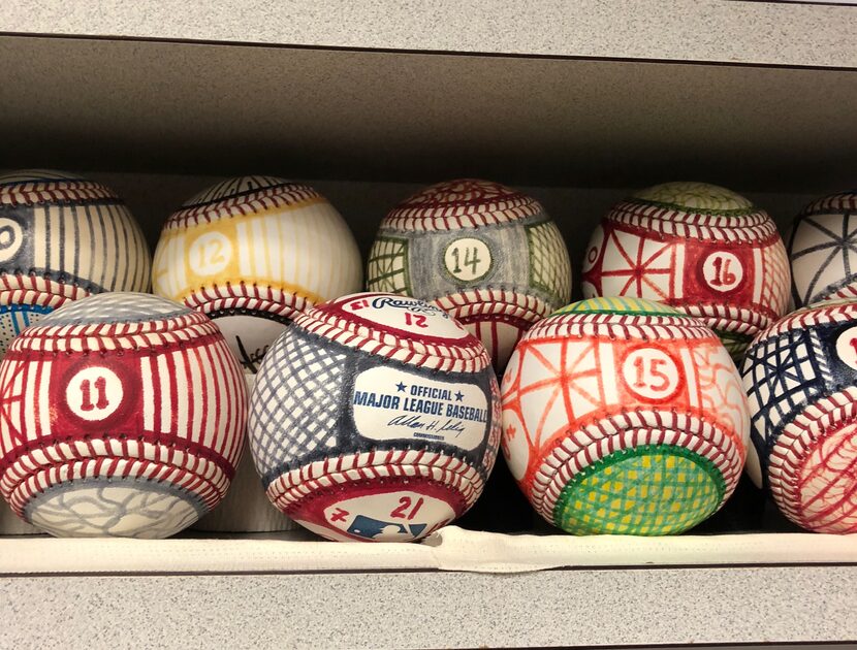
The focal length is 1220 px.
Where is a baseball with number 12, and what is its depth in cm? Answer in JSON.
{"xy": [375, 419], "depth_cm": 33.9}
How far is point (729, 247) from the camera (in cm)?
41.5
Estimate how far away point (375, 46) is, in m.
0.346
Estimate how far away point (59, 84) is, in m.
0.368
